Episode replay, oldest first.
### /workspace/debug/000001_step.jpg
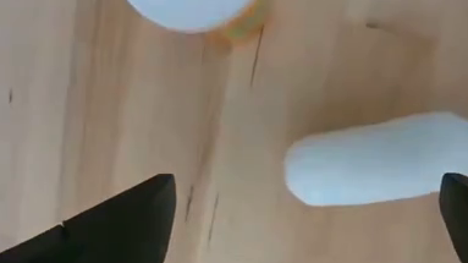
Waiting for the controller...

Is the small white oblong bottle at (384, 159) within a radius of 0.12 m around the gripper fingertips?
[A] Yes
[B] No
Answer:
[A]
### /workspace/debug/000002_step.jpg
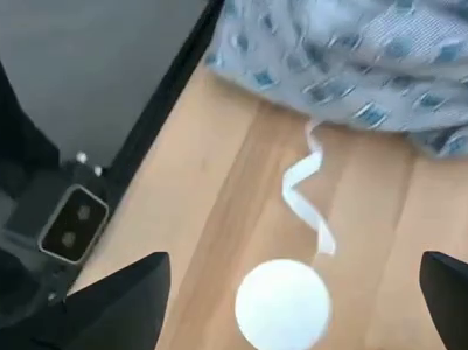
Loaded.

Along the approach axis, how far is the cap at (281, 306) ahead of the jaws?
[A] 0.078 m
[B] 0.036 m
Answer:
[A]
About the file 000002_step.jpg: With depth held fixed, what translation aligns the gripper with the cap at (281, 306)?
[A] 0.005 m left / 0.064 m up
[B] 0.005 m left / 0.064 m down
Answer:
[B]
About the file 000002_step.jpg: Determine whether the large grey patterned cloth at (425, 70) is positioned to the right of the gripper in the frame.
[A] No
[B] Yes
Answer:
[B]
